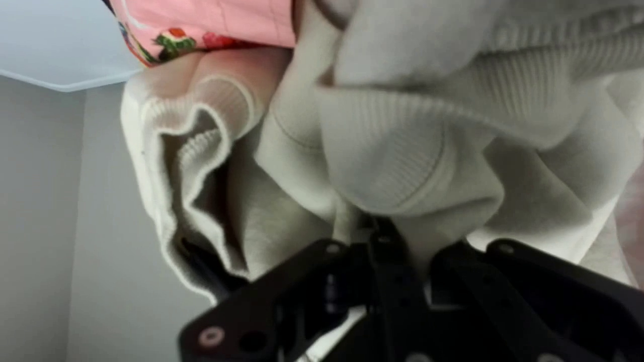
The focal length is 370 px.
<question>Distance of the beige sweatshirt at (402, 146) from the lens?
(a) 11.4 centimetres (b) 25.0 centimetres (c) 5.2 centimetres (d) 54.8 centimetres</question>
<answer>(a)</answer>
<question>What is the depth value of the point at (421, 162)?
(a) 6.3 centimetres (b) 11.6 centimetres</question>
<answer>(b)</answer>
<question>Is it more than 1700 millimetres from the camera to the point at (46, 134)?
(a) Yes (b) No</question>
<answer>(b)</answer>
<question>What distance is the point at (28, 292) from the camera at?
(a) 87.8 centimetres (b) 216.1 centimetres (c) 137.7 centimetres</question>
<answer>(a)</answer>
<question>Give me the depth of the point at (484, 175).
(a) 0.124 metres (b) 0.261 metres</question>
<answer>(a)</answer>
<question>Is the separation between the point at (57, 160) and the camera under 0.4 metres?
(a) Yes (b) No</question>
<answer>(b)</answer>
